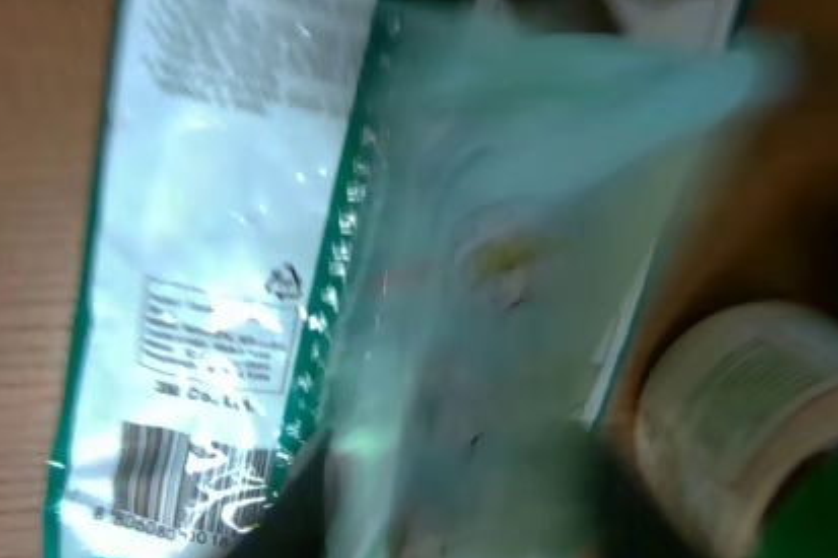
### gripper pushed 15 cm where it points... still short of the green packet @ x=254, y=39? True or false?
False.

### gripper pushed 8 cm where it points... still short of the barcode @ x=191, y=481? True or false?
False.

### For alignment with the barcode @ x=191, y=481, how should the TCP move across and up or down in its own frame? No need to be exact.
6 cm left / 5 cm down.

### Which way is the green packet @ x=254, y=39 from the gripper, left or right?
Left.

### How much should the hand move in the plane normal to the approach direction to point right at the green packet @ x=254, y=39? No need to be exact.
4 cm left / 5 cm up.

